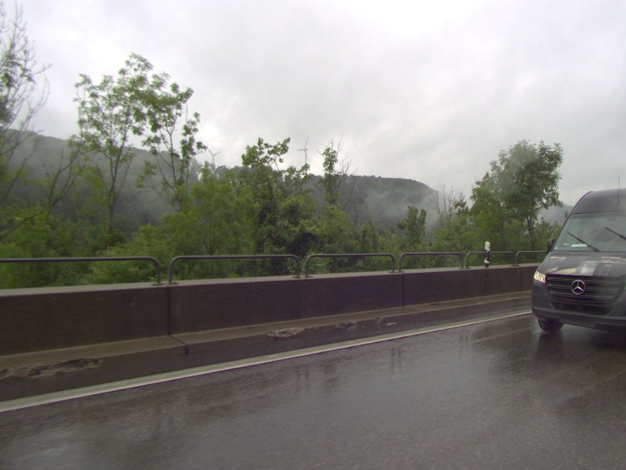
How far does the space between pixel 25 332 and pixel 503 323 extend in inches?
297

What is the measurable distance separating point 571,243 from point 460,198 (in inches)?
1117

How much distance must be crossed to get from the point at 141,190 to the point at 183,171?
97.8 inches

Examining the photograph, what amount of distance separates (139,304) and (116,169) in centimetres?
1329

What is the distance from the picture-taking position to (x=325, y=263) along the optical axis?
14351 mm

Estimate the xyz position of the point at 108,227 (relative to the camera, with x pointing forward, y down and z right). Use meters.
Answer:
(17.14, -0.24, -7.14)

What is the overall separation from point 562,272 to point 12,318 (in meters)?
7.75

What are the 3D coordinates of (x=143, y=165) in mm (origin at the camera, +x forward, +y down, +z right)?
(21922, -3012, -7564)

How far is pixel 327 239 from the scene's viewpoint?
639 inches

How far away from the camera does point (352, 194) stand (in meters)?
28.8

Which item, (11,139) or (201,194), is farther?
(11,139)

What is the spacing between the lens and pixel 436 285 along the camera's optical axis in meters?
10.5

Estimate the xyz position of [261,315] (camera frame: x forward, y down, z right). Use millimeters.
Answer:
(7840, 1280, -830)

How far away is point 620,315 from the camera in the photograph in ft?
21.2

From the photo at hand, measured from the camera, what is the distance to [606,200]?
8.01 meters

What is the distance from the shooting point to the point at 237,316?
7.62m

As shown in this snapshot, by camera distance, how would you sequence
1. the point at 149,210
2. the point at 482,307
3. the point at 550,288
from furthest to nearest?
the point at 149,210 → the point at 482,307 → the point at 550,288

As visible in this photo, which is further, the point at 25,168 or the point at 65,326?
the point at 25,168

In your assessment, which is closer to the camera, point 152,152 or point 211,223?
point 211,223

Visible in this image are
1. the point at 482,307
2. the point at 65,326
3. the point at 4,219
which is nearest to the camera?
the point at 65,326

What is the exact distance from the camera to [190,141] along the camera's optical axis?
19990 millimetres

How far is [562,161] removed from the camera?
2188 centimetres

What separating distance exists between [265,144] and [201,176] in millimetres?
10600
